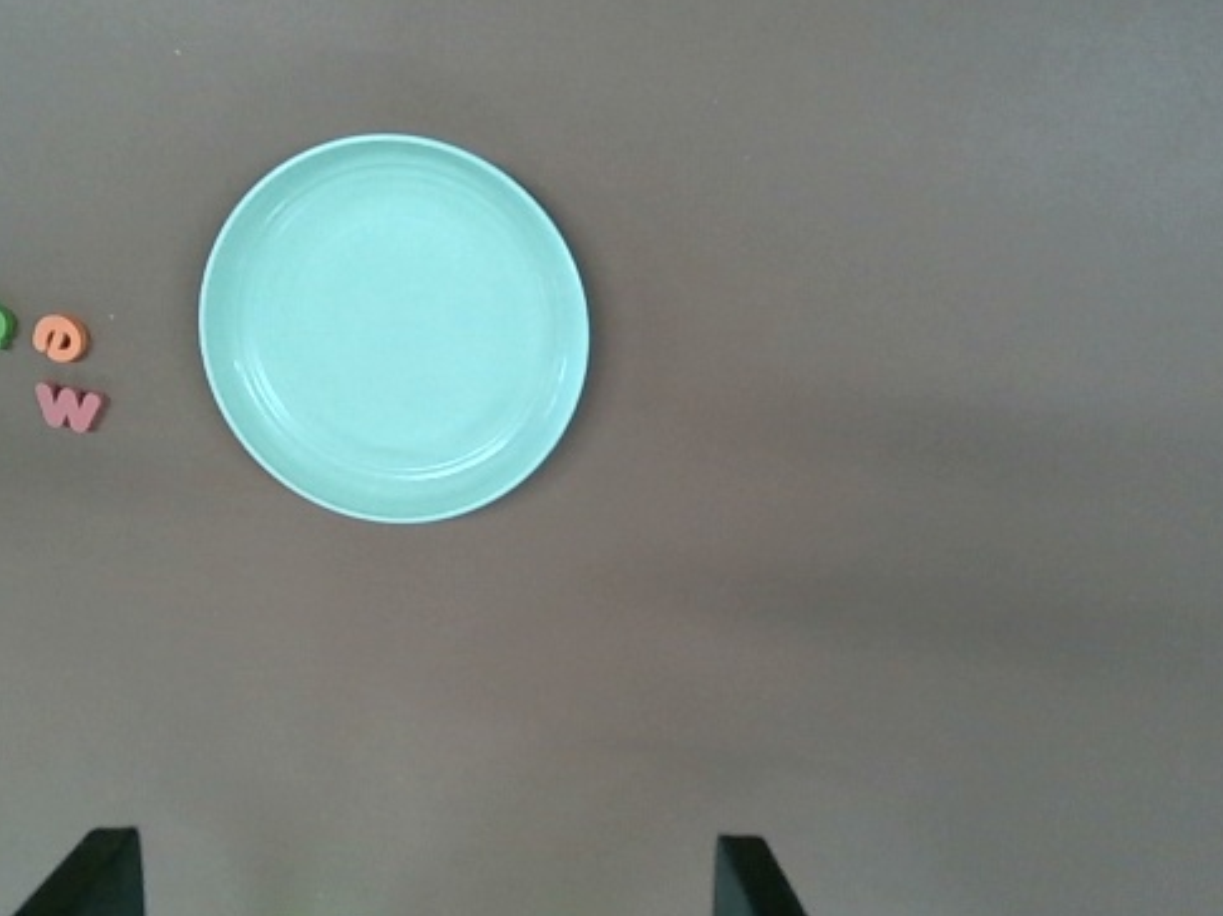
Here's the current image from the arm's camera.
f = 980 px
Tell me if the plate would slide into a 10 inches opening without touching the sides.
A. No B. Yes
B
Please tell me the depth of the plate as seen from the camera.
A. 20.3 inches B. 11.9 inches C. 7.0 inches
A
